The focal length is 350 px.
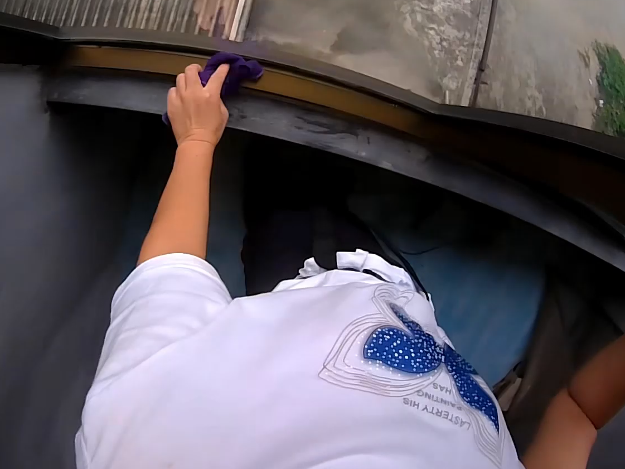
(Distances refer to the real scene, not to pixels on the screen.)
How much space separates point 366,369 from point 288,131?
45.7 cm

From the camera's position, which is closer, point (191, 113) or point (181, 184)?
point (181, 184)

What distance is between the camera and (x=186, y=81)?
0.430 m

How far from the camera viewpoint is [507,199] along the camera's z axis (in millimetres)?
707

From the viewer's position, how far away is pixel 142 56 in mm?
458

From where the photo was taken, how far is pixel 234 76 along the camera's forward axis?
480 mm

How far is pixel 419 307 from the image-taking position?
40.1cm

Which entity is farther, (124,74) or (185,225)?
(124,74)

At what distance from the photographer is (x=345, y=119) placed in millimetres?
585

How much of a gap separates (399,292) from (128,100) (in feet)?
1.735

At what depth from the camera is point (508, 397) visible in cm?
216.4

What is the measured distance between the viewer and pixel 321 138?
596mm

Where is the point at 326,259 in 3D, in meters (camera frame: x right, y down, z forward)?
(0.019, 0.032, 0.443)

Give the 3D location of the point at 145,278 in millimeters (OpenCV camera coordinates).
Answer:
(-140, 37, 264)

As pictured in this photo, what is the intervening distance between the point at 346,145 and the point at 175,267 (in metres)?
0.418

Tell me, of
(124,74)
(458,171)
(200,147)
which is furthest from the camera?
(458,171)

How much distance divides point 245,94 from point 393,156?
29.1 centimetres

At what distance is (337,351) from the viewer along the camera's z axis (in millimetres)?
228

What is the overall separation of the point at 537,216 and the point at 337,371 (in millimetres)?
807

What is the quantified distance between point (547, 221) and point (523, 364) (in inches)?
72.18

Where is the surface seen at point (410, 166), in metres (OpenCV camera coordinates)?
(0.193, -0.130, 0.641)

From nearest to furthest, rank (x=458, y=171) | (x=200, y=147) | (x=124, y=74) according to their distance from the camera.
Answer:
(x=200, y=147), (x=124, y=74), (x=458, y=171)
